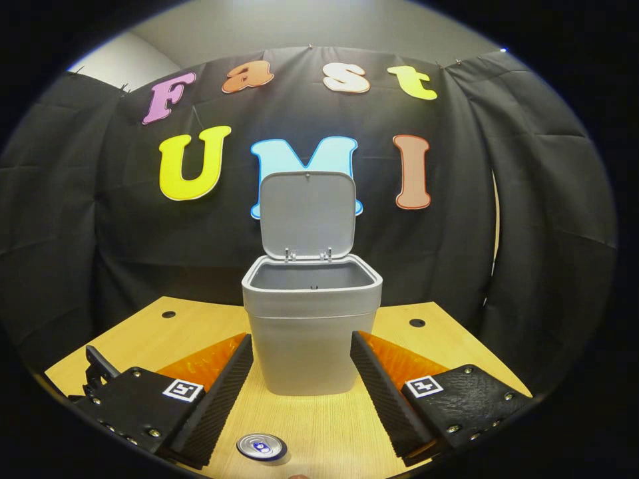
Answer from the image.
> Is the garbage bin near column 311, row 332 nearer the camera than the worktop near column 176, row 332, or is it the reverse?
garbage bin
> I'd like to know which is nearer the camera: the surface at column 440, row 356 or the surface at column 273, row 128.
surface at column 440, row 356
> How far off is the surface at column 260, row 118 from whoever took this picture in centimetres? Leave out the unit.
58.0
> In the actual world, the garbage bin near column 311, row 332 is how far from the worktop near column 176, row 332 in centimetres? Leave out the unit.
49.0
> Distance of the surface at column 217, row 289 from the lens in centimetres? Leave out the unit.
68.5
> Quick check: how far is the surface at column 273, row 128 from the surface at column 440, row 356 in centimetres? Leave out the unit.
90.1
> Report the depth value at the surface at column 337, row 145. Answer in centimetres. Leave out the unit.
59.3
